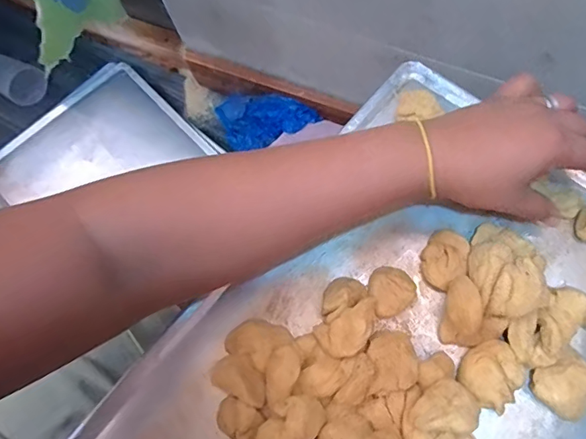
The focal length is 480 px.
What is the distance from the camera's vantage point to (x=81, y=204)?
0.952ft

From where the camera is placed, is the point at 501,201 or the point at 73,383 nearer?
the point at 501,201

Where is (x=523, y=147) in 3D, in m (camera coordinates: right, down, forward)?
(0.145, -0.046, 0.282)

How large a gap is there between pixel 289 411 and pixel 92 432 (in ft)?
0.53

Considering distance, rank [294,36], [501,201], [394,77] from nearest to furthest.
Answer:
[501,201], [394,77], [294,36]

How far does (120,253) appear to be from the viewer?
0.918 ft

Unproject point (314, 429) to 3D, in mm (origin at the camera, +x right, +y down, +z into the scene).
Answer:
(15, 133, 301)

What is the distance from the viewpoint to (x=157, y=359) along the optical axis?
1.243 ft

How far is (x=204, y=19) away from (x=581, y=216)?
62.6 centimetres

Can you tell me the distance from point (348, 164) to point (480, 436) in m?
0.22

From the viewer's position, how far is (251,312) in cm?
37.9

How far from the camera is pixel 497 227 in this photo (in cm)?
35.4

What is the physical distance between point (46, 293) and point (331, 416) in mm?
182

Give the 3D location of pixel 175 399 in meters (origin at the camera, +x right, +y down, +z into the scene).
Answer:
(-0.084, 0.133, 0.364)

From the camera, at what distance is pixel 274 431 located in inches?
11.89

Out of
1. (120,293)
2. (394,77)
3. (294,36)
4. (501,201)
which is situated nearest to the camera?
(120,293)

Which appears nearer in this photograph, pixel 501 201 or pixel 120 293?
pixel 120 293

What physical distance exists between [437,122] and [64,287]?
0.24 meters

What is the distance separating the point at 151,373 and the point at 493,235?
281 millimetres

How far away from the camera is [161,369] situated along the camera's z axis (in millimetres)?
375

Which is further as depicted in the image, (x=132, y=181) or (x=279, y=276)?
(x=279, y=276)

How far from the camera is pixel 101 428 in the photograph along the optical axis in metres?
0.37

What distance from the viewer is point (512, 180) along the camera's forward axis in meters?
0.29
